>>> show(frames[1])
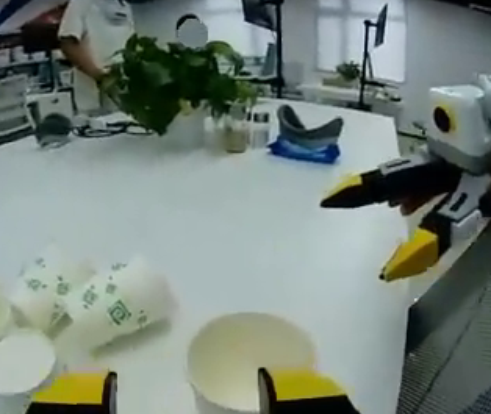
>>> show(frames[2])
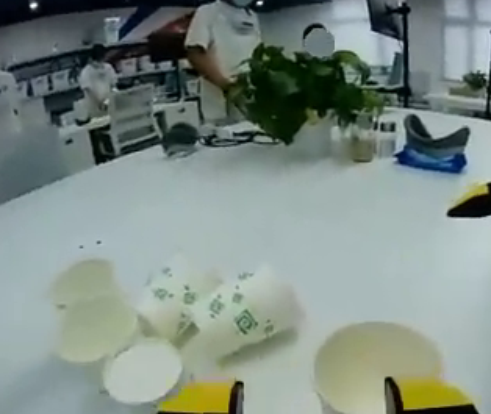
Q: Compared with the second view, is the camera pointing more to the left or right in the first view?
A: right
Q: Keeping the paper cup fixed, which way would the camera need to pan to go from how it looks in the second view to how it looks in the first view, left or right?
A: right
